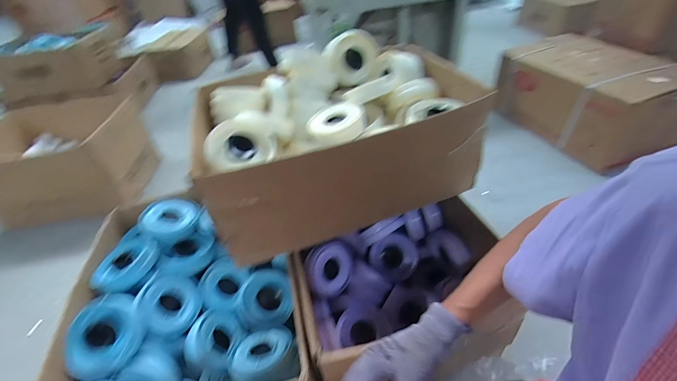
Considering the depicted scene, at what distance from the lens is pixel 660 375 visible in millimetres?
184

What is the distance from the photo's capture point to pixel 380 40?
1937mm

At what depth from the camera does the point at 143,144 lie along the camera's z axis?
58.01 inches

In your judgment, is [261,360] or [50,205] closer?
[261,360]

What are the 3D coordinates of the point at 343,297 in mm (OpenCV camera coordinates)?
(14, 274, 812)

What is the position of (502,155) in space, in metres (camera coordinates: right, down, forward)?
(0.733, -0.156, 1.405)

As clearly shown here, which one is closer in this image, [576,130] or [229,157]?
[229,157]

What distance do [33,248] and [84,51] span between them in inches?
47.83

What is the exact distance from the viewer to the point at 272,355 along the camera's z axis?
65.9cm

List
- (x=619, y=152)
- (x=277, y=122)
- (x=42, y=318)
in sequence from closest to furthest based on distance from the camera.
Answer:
1. (x=277, y=122)
2. (x=42, y=318)
3. (x=619, y=152)

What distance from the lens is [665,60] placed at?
1.203 meters

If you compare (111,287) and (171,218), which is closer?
(111,287)

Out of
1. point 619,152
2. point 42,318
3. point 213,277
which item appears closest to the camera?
point 213,277

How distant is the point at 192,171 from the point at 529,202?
49.86 inches

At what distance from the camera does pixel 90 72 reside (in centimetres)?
192.4

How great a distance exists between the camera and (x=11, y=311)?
1086 mm

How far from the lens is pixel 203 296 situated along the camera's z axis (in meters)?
0.763

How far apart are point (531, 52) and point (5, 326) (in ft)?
7.696

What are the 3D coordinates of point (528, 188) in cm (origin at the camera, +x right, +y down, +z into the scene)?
(80.2, -0.8, 132.5)

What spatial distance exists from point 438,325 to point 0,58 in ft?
7.885

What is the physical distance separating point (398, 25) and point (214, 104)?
138.5 cm

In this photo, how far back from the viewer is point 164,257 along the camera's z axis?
768 millimetres

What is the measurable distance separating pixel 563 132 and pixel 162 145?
6.290 ft
